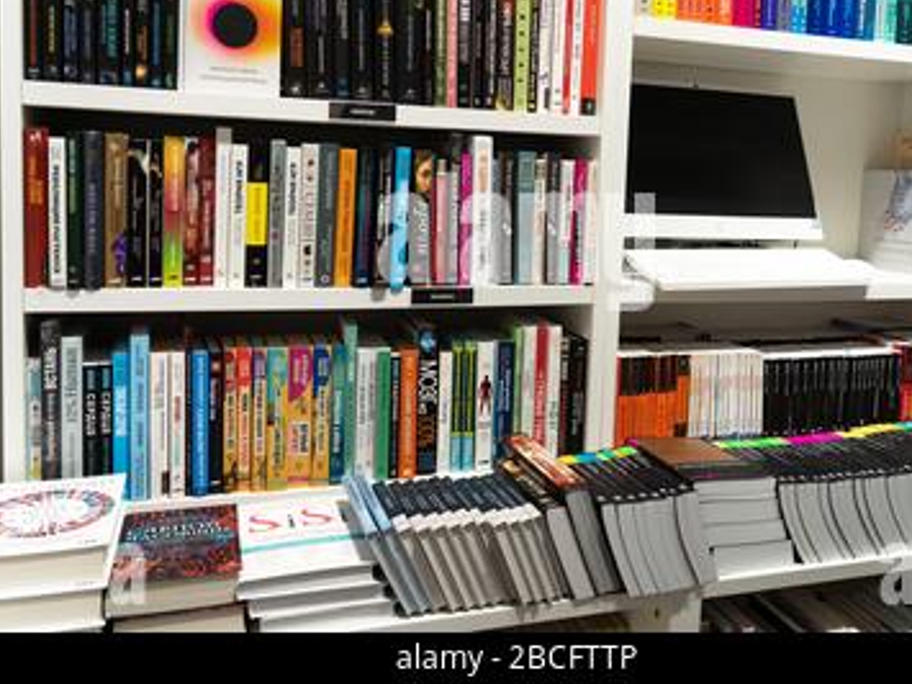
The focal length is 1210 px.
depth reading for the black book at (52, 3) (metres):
1.4
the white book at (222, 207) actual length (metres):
0.2
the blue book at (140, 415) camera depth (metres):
1.5
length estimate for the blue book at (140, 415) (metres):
0.2
